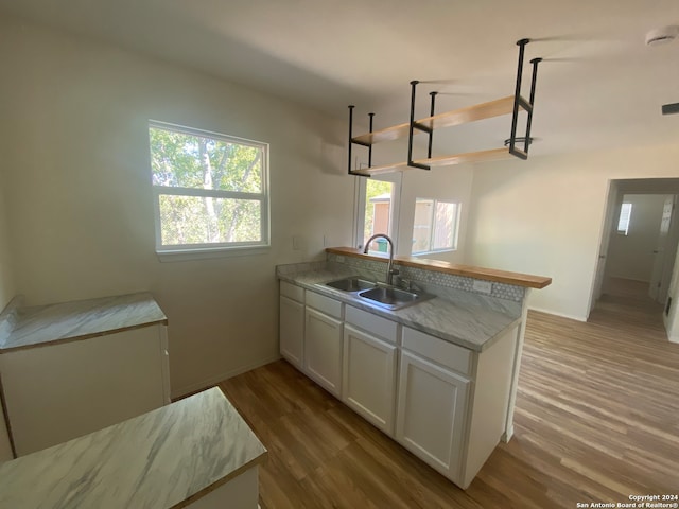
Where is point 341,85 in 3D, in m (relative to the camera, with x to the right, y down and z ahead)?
(0.01, -1.32, 2.23)

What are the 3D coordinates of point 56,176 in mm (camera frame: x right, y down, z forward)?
(-1675, -462, 1700)

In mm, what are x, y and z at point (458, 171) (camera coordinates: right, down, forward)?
(2109, -1471, 5070)

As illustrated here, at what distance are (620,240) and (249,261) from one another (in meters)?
8.98

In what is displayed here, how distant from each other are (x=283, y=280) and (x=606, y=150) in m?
4.69

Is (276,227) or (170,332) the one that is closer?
(170,332)

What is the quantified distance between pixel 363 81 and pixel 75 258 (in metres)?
2.28

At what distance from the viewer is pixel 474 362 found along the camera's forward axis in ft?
4.73

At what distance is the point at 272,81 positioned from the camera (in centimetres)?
221

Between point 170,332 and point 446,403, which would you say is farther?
point 170,332

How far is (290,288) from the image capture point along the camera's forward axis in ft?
8.75

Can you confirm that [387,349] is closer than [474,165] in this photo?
Yes

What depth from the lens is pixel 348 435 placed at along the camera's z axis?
78.2 inches

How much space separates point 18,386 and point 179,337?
3.25 feet

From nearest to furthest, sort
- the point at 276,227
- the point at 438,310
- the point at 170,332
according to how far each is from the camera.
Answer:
the point at 438,310 → the point at 170,332 → the point at 276,227

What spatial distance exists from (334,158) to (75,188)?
6.97ft

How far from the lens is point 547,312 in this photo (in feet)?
15.1

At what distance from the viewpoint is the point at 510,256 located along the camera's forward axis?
16.3ft

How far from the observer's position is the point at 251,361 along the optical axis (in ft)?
8.99

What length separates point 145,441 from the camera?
0.76 m

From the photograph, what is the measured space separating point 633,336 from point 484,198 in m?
2.82

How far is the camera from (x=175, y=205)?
7.22 ft

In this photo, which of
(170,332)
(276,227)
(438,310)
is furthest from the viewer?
(276,227)
